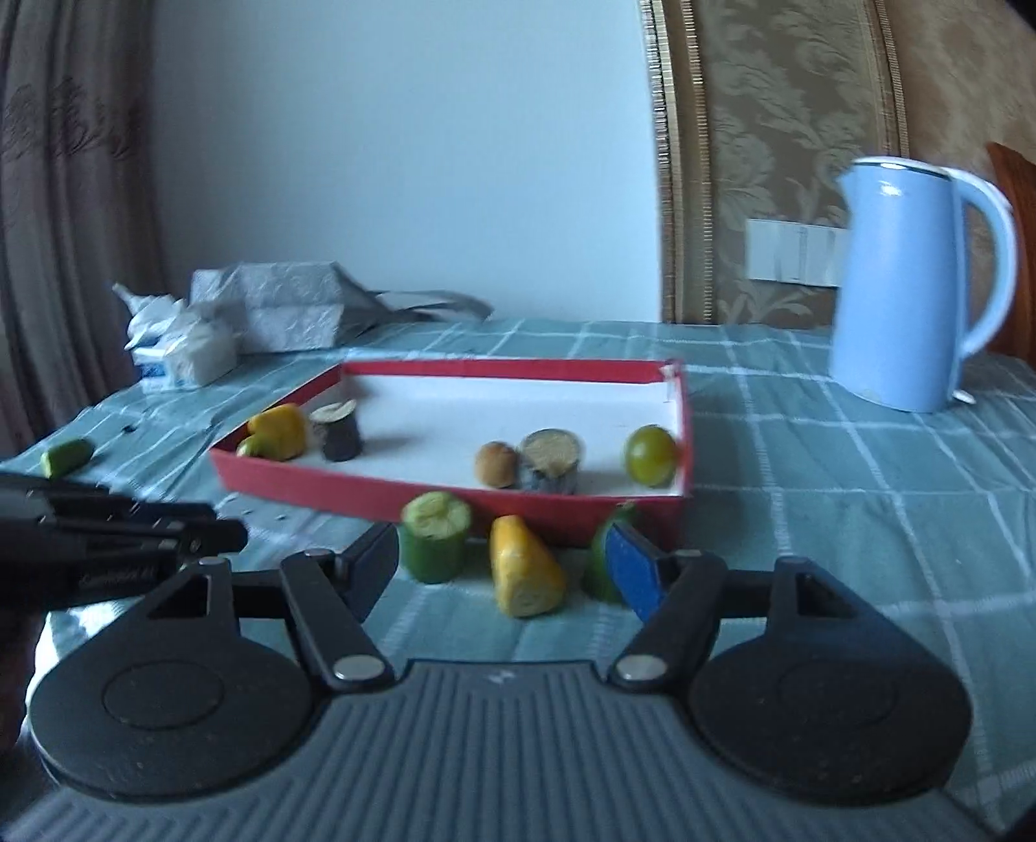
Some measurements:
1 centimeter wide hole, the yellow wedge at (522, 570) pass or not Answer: no
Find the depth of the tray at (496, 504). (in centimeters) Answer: 23.6 centimeters
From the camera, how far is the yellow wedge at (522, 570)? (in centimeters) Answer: 19.5 centimeters
